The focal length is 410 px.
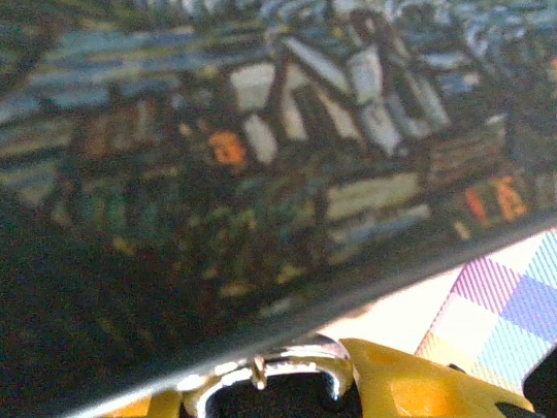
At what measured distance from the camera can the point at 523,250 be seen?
744mm

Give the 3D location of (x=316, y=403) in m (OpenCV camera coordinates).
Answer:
(0.006, 0.030, 0.063)

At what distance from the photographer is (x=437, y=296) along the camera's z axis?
68.6cm

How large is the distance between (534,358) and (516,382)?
5.0 centimetres

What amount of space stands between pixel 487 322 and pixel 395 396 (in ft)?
2.545

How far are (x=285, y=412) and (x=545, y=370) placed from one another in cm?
11.6

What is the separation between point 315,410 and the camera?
0.062m

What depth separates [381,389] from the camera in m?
0.067

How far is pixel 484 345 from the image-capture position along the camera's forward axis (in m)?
0.722

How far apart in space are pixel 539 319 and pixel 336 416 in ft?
2.579

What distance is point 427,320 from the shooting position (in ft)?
2.316

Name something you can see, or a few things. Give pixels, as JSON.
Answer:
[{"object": "shackle", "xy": [265, 368]}, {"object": "box", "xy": [254, 142]}]

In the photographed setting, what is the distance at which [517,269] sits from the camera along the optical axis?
73.8 centimetres

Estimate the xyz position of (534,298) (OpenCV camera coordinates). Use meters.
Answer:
(0.445, 0.156, 0.708)

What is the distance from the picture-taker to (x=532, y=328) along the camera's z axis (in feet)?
2.278
